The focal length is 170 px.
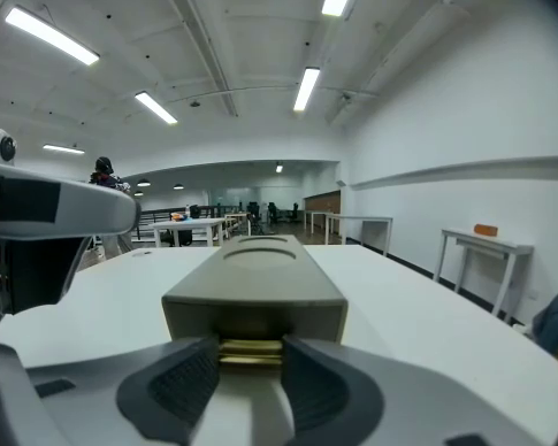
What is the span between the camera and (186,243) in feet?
9.098

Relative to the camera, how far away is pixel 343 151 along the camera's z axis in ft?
14.726

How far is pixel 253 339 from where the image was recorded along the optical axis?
0.087 m

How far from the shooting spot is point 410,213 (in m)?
2.499

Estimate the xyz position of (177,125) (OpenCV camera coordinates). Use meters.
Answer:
(-2.562, -2.687, 3.935)

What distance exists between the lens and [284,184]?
6402 millimetres

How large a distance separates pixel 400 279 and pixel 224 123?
4946 millimetres

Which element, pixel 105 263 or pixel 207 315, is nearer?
pixel 207 315

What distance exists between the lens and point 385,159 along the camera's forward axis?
9.597ft

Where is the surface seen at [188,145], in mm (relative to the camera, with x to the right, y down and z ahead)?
(-2290, -2110, 4062)

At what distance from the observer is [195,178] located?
17.365 feet

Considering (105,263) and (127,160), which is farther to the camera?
(127,160)

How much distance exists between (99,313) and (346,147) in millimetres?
5070

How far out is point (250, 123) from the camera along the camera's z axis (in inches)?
165.74

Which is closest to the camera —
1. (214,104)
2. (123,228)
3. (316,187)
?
(123,228)

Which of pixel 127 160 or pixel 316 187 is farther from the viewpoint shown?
pixel 316 187

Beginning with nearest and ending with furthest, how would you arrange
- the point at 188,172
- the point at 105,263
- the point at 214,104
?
the point at 105,263, the point at 214,104, the point at 188,172

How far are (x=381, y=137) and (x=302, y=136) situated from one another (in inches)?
78.70

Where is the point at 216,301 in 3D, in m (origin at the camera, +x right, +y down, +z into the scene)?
(-0.034, 0.044, 0.086)

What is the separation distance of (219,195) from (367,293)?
5.854 metres

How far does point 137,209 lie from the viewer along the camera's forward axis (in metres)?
0.086

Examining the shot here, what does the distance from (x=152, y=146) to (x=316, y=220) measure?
6069 millimetres

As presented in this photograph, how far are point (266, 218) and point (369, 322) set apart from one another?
6309 millimetres
